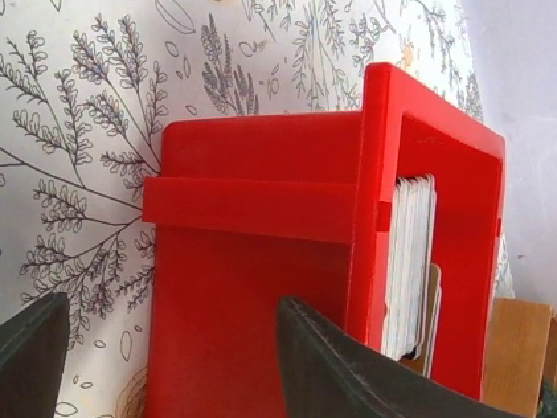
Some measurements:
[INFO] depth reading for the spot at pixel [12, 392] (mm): 93
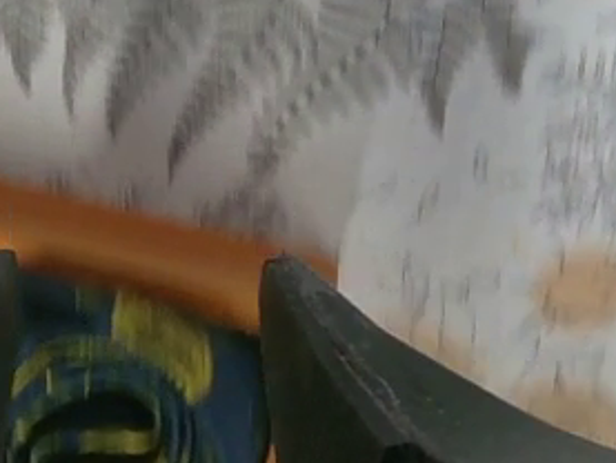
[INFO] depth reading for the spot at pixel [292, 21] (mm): 235
